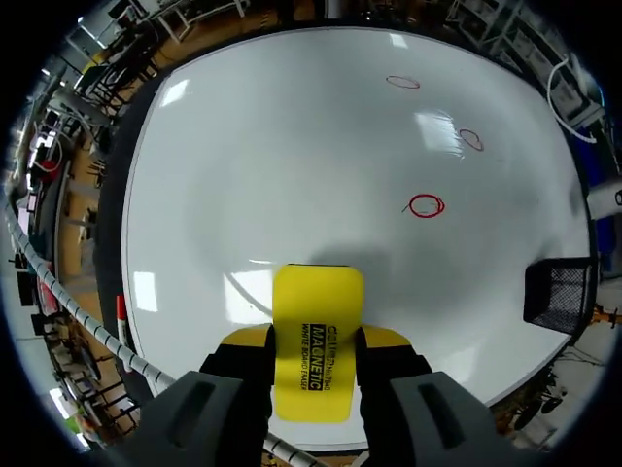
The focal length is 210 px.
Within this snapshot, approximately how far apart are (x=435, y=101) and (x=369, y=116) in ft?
0.312

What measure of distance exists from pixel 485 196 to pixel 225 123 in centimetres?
29.0

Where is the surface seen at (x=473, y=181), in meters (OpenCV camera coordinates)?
(0.162, -0.058, 0.158)

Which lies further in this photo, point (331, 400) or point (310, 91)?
point (310, 91)

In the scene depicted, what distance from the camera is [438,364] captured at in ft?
0.474

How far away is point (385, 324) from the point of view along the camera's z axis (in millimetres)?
155

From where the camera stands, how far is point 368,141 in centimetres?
17.0

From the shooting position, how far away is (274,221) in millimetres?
170

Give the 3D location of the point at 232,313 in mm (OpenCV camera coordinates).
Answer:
(-75, 68, 166)

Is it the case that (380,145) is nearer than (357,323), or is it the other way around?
(357,323)

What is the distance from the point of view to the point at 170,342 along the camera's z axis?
0.167 metres

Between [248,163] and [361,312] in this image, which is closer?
[361,312]

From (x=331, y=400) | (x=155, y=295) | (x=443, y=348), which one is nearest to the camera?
(x=331, y=400)

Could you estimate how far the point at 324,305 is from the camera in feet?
0.314

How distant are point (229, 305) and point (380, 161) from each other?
0.613ft

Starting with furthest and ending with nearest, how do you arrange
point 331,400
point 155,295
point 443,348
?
1. point 155,295
2. point 443,348
3. point 331,400

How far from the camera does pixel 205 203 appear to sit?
0.581 ft

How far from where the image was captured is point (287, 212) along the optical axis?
17.0 centimetres

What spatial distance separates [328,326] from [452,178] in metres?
0.175

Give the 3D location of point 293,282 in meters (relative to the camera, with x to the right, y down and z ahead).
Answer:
(-0.011, 0.021, 0.098)

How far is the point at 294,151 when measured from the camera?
0.175 metres

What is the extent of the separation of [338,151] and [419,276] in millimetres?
130

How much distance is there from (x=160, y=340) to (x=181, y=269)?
0.335 feet
